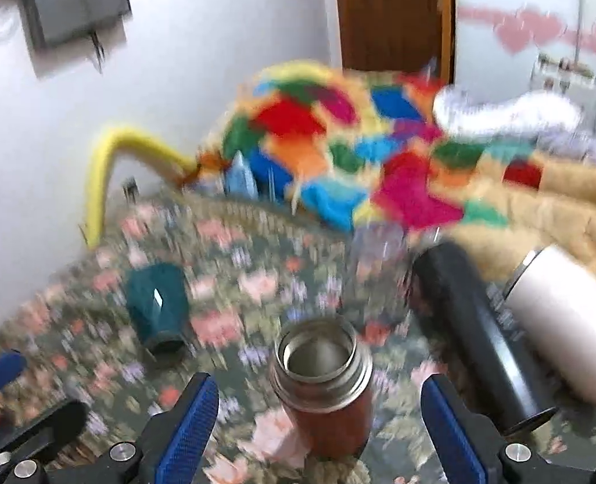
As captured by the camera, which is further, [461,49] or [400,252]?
[461,49]

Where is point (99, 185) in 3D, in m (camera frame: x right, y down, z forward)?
(-0.754, -0.237, 1.210)

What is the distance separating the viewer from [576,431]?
20.7 centimetres

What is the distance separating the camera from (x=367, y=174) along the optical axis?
774mm

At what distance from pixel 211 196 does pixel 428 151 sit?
0.488m

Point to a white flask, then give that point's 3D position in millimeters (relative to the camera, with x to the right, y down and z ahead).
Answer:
(577, 314), at (224, 50, 219)

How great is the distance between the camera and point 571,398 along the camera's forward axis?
0.758 ft

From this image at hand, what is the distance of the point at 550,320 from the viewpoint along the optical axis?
236 millimetres

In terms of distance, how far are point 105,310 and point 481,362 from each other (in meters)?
0.469

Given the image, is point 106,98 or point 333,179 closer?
point 333,179

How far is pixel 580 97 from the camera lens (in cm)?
119.7

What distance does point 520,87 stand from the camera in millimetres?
1612

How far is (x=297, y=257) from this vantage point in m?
0.431

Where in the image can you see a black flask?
(479, 337)

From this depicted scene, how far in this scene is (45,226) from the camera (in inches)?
42.42

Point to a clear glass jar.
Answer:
[376, 272]

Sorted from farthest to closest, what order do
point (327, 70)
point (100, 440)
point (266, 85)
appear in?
1. point (327, 70)
2. point (266, 85)
3. point (100, 440)

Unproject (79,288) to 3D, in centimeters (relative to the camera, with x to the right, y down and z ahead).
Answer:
(-35.7, 6.4, 50.6)

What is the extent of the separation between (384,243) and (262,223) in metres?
0.361

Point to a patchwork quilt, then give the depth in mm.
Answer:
(362,150), 829 mm

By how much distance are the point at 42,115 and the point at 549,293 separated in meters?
1.409
